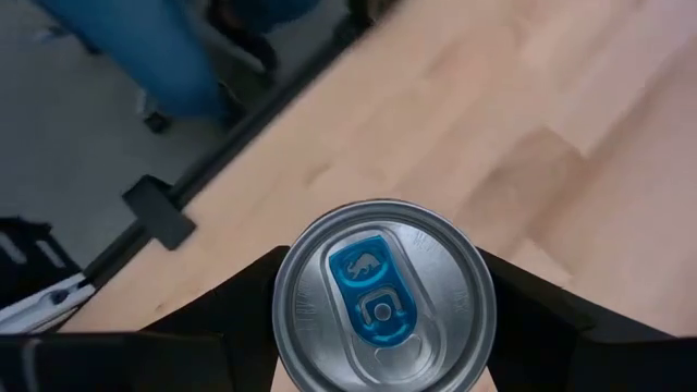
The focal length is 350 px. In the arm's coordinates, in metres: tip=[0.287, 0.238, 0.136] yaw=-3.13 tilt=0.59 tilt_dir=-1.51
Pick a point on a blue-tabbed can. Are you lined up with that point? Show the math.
Blue-tabbed can: pixel (381, 299)
Where the gripper would land: (379, 257)
Error right in the image ≈ -0.001 m
Error up in the image ≈ -0.011 m
Image right, in the arm's axes = (cos(yaw), sin(yaw)) = (cos(-3.13), sin(-3.13)) = (-1.000, -0.012)
Image up, in the arm's axes = (-sin(yaw), cos(yaw)) = (0.012, -1.000)
Move = error right × image right + error up × image up = -0.001 × (-1.000, -0.012) + (-0.011) × (0.012, -1.000) = (0.001, 0.011) m
Target = tip + move = (0.287, 0.238) + (0.001, 0.011) = (0.288, 0.249) m
Length of the move = √(0.001² + 0.011²) = 0.011 m
Lined up (within 0.02 m)? 0.011 < 0.02, so yes
